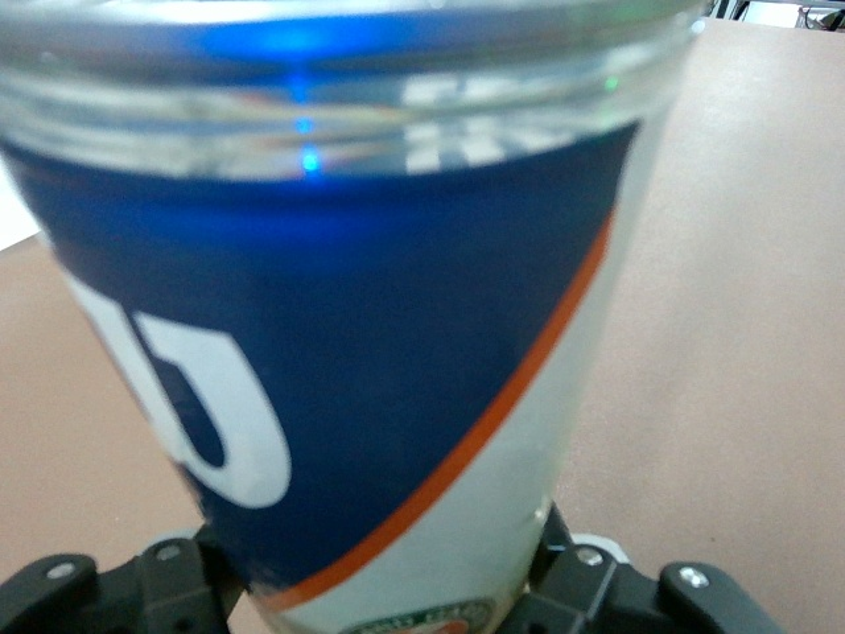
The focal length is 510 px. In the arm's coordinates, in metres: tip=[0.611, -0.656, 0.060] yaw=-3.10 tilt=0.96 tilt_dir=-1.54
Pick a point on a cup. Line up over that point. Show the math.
Cup: pixel (326, 218)
Where the gripper would land: (394, 516)
Gap right in the picture ≈ -0.005 m
Gap up in the picture ≈ -0.019 m (as if seen from straight overhead; perspective puts the point's pixel above the landing spot)
Picture right, in the arm's axes = (cos(yaw), sin(yaw)) = (cos(-3.10), sin(-3.10)) = (-0.999, -0.042)
Picture up, in the arm's axes = (-sin(yaw), cos(yaw)) = (0.042, -0.999)
Move = gap right × picture right + gap up × picture up = -0.005 × (-0.999, -0.042) + (-0.019) × (0.042, -0.999) = (0.004, 0.019) m
New position = tip + move = (0.611, -0.656) + (0.004, 0.019) = (0.615, -0.637) m
Distance to move = √(0.004² + 0.019²) = 0.019 m
Lined up before the move (within 0.02 m)? 0.019 < 0.02, so yes
